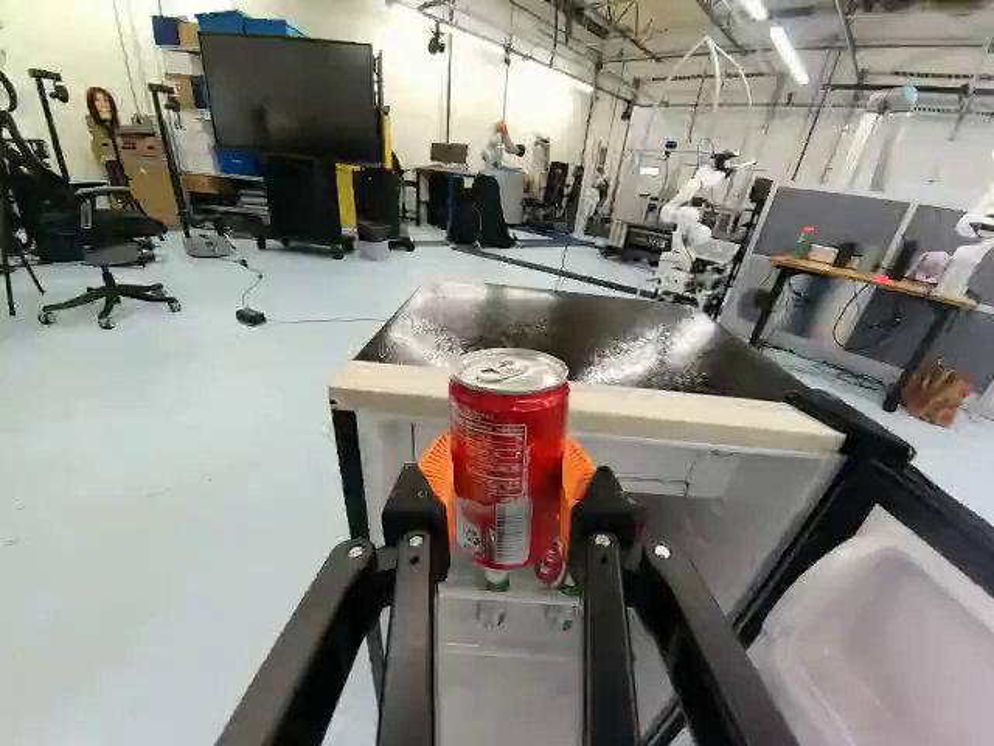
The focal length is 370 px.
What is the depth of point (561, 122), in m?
7.09
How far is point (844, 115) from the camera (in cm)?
544.6
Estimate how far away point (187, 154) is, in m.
4.16
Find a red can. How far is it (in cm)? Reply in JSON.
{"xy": [508, 395], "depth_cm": 15.2}
